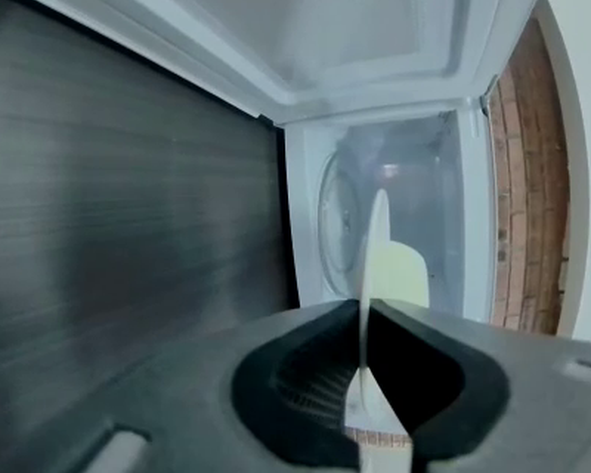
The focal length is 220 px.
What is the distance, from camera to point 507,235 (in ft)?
1.605

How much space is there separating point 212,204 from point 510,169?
30.00 inches

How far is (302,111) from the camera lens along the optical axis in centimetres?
21.8

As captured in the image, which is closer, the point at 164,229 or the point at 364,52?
the point at 364,52

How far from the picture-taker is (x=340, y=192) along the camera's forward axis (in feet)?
1.165

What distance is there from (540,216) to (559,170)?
16.6cm

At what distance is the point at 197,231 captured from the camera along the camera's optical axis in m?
0.200

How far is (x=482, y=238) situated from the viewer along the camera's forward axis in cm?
17.2

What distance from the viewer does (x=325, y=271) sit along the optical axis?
30.3cm

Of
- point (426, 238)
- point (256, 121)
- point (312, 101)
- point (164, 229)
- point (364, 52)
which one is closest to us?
point (364, 52)

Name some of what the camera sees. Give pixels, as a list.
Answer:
- dish [374,247]

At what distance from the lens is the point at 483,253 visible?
17.4 centimetres

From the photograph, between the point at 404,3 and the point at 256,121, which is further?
the point at 256,121

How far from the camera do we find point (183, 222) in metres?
0.188

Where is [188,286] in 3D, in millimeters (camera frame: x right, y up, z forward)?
(-91, -43, 193)

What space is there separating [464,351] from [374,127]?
356mm

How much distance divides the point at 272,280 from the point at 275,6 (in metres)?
0.269

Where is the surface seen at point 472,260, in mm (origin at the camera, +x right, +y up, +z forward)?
(176, -33, 182)
